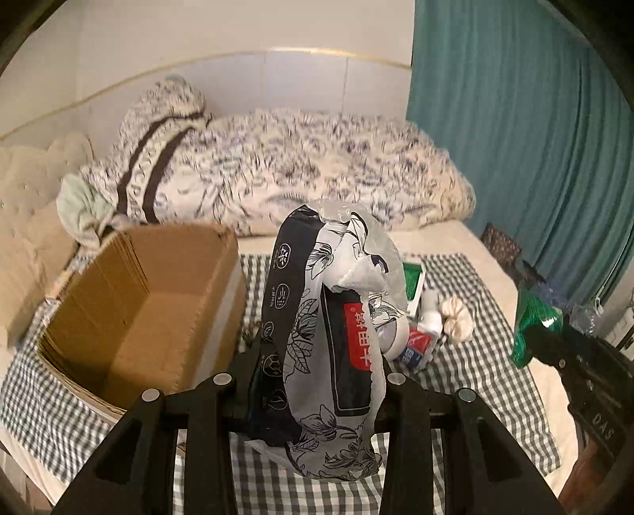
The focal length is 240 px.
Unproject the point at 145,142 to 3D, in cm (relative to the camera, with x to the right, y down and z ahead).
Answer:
(-42.6, -34.3, 47.2)

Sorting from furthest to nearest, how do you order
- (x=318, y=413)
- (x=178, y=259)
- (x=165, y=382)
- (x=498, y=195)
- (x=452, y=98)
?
1. (x=498, y=195)
2. (x=452, y=98)
3. (x=178, y=259)
4. (x=165, y=382)
5. (x=318, y=413)

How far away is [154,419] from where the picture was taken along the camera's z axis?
0.176ft

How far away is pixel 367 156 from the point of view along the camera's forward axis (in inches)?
26.10

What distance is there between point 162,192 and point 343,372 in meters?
0.589

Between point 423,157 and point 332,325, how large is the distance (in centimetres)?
78.1

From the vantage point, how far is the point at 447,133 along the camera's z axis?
108.2 cm

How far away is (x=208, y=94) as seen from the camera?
0.938m

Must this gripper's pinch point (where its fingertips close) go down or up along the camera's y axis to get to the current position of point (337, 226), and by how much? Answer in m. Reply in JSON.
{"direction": "up", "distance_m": 0.052}

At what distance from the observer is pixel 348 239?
8.8 centimetres

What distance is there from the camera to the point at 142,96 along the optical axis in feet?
1.981

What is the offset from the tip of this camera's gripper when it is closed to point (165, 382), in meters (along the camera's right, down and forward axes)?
(-0.209, 0.128, 0.159)

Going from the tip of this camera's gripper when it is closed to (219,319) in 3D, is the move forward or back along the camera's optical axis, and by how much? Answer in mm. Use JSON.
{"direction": "forward", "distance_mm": 131}

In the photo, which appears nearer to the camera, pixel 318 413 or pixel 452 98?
pixel 318 413

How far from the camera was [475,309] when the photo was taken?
40.3 cm

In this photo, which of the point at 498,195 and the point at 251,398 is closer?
the point at 251,398

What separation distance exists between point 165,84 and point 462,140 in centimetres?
158.4

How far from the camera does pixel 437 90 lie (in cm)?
91.8

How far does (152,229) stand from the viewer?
0.338m

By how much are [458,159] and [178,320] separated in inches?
63.45

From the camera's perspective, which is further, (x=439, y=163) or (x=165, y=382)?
(x=439, y=163)

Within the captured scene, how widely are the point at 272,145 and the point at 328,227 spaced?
0.587 meters

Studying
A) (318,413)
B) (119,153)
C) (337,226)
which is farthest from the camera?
(119,153)

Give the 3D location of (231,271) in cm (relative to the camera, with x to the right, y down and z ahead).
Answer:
(-10.1, -0.1, 31.5)

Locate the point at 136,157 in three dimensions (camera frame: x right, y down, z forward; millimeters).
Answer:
(-438, -294, 463)

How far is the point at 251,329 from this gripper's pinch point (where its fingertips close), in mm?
279

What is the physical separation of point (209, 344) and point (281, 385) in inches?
6.96
